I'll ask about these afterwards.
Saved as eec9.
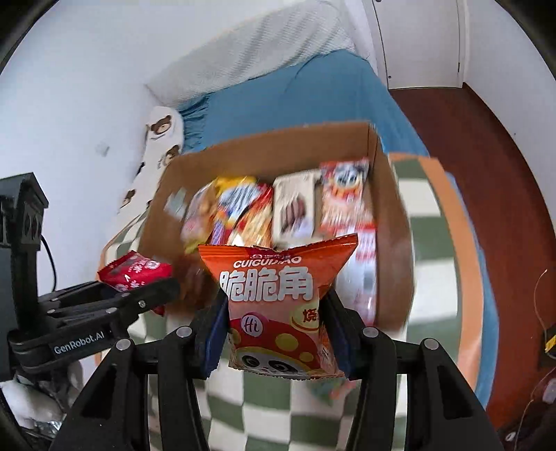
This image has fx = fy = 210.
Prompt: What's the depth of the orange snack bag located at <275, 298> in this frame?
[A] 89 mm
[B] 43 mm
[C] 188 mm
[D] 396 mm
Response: A

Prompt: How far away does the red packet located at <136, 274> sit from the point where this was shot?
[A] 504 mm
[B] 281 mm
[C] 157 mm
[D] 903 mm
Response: C

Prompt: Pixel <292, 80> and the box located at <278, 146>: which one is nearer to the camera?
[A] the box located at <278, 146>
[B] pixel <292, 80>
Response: A

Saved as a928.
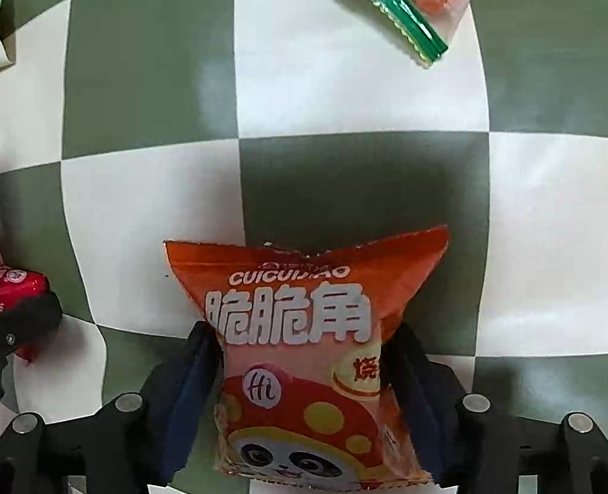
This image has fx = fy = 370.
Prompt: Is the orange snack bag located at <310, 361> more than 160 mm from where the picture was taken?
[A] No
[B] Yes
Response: A

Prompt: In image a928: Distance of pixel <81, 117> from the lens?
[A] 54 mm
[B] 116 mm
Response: B

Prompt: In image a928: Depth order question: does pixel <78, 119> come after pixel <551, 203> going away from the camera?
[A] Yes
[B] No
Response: A

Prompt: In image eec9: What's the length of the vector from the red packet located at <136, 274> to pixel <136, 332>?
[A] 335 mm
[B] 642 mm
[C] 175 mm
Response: A

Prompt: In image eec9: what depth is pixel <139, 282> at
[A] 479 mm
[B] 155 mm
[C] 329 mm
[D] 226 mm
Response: B

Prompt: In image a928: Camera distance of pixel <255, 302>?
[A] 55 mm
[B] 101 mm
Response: B

